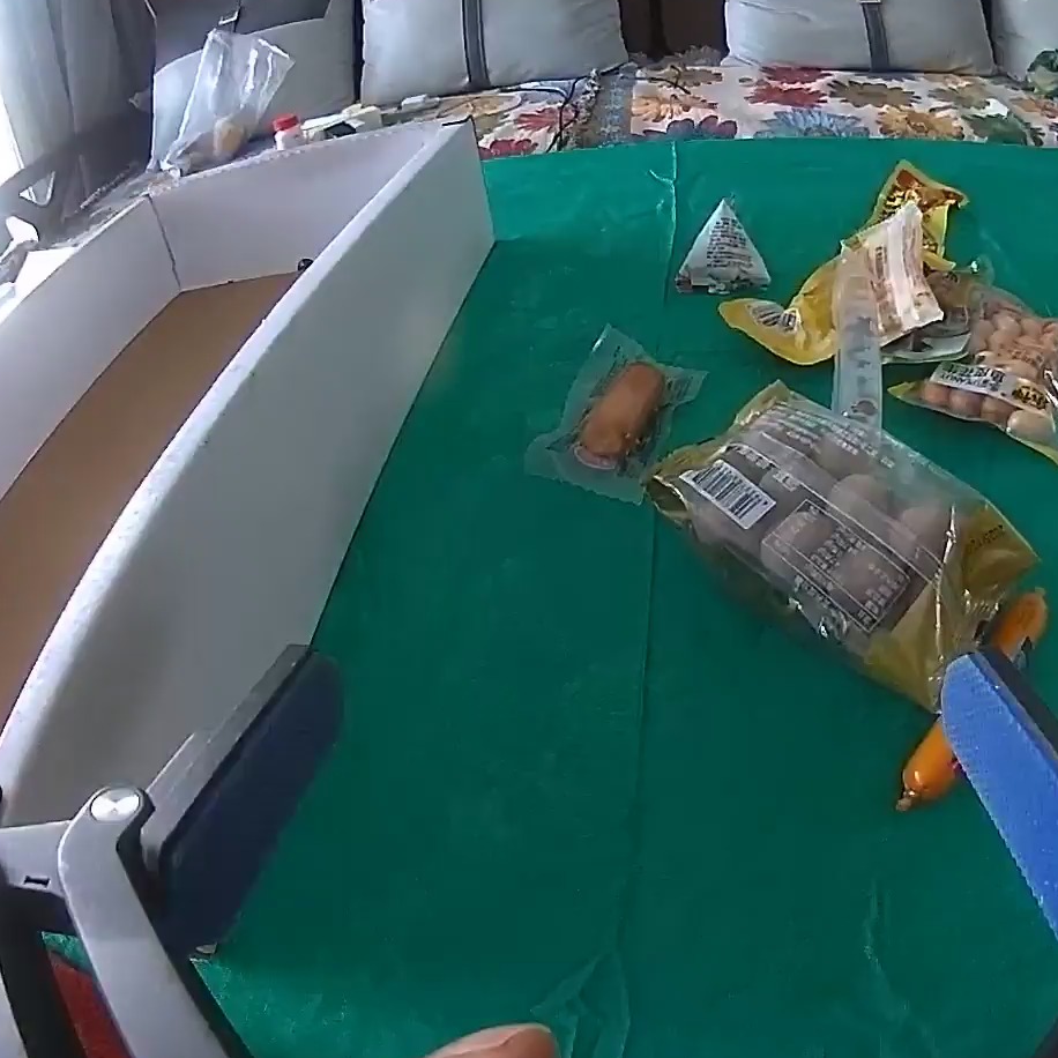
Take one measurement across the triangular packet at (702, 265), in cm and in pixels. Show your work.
True span ≈ 5.3 cm
Opposite edges: (675, 280), (751, 240)
Apparent span = √((751 − 675)² + (280 − 240)²) = 86 px
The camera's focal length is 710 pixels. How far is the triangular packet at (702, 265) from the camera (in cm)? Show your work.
Depth = focal length × true span / apparent span = 710 × 5.3 / 86 = 43.8 cm
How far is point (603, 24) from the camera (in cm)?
124.0
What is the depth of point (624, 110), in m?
1.027
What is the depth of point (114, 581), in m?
0.153
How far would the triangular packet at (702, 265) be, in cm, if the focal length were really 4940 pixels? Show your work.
Depth = focal length × true span / apparent span = 4940 × 5.3 / 86 = 304.4 cm
